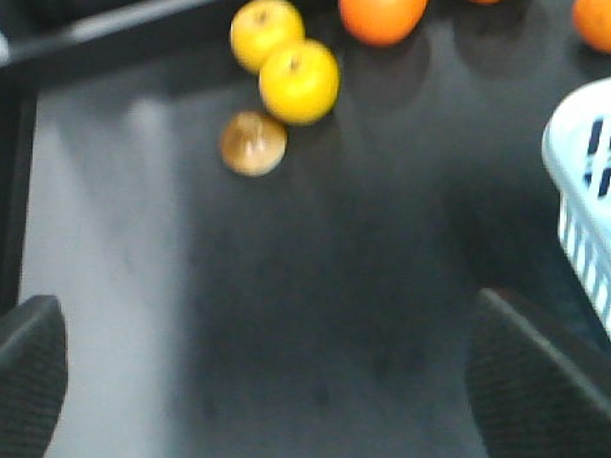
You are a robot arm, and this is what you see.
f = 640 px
(1) How distant is point (109, 150) from point (157, 198) in cm?
Solution: 9.4cm.
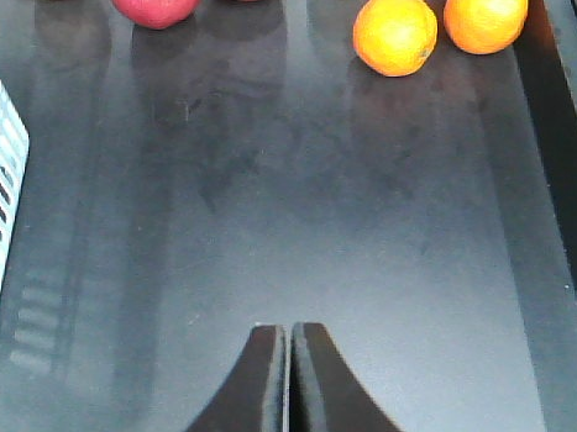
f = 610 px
(2) How distant is point (45, 259) from point (361, 367) in cm?
Solution: 26.8cm.
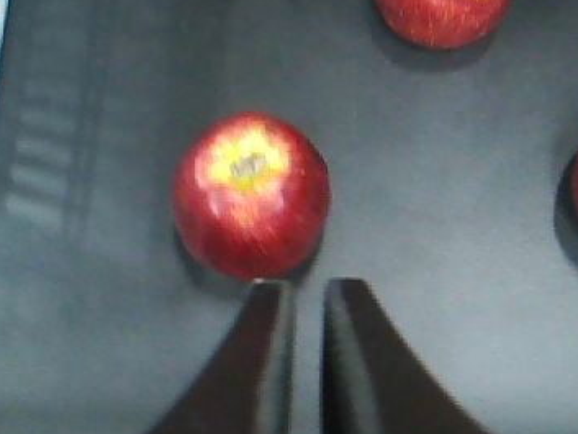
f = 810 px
(3) How distant is point (424, 180) from point (456, 17) in cm?
Solution: 8.5cm.
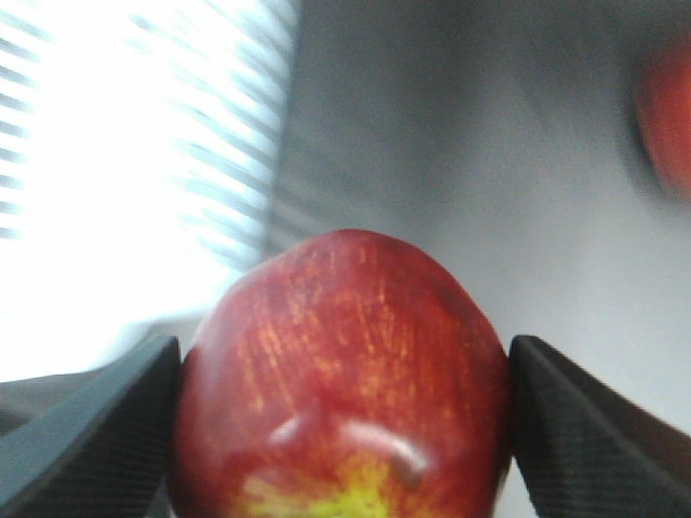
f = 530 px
(4) How distant is point (374, 439) from point (605, 66) in cm?
Solution: 31.3cm.
